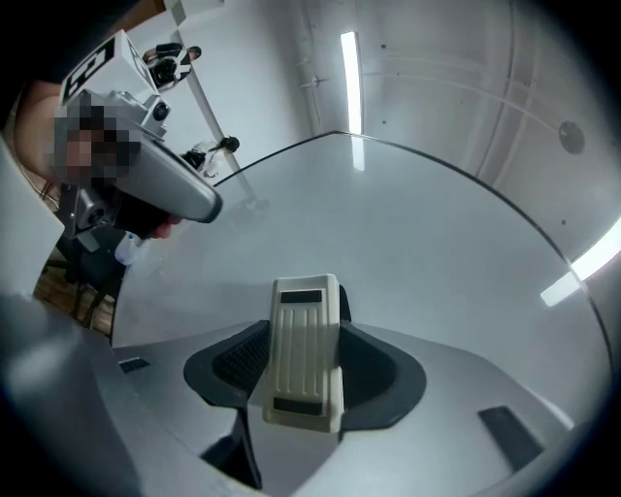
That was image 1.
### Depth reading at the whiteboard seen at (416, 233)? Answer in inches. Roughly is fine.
About 6 inches.

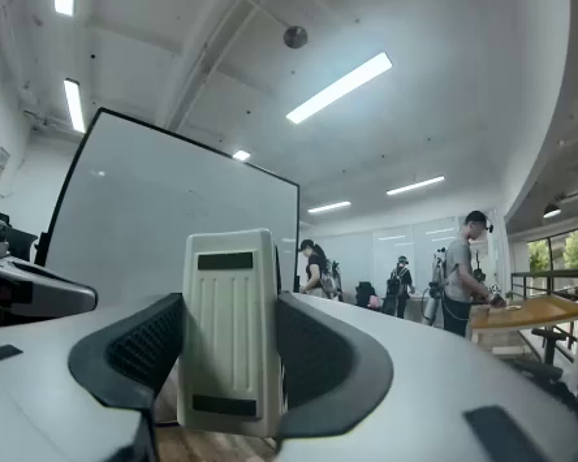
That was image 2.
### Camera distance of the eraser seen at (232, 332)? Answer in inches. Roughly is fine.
About 4 inches.

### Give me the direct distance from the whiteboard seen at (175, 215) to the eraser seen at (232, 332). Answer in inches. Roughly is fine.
About 31 inches.

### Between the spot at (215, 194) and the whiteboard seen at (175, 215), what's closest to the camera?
The whiteboard seen at (175, 215).

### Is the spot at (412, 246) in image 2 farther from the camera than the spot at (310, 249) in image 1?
Yes.

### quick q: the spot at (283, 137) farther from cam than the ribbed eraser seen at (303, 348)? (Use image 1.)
Yes.

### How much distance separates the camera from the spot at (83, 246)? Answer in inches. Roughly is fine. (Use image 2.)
About 18 inches.

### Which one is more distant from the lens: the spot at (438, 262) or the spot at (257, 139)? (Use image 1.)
The spot at (257, 139).

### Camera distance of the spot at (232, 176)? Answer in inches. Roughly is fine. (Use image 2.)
About 38 inches.

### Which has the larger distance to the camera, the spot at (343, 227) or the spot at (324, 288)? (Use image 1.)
The spot at (343, 227).

